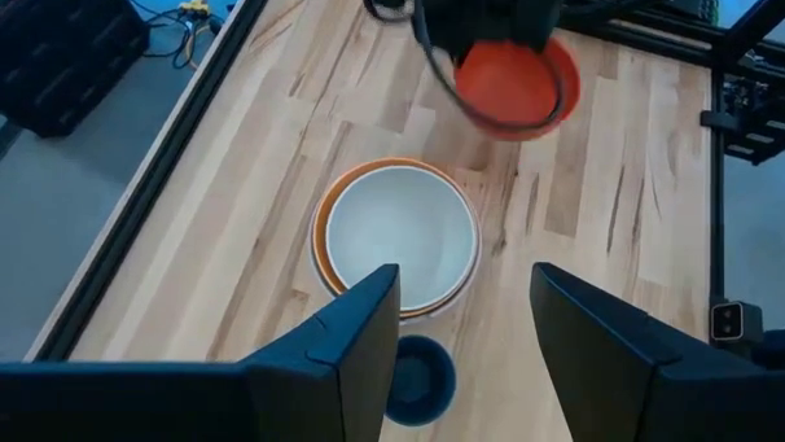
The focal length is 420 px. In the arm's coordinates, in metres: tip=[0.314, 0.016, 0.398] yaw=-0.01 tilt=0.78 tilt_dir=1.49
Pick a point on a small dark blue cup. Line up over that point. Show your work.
Small dark blue cup: pixel (421, 392)
Where the gripper would land: (407, 371)
Offset right in the picture: about 0.013 m
Offset up in the picture: about -0.019 m
Picture right, in the arm's axes = (cos(yaw), sin(yaw)) = (cos(-0.01), sin(-0.01)) = (1.000, -0.010)
Picture up, in the arm's axes = (-sin(yaw), cos(yaw)) = (0.010, 1.000)
Move = offset right * picture right + offset up * picture up = 0.013 * (1.000, -0.010) + (-0.019) * (0.010, 1.000) = (0.013, -0.019) m
New position = tip + move = (0.314, 0.016) + (0.013, -0.019) = (0.327, -0.003) m
Length of the move = sqrt(0.013^2 + (-0.019)^2) = 0.023 m
Lined up before the move (within 0.02 m)? 0.023 >= 0.02, so no
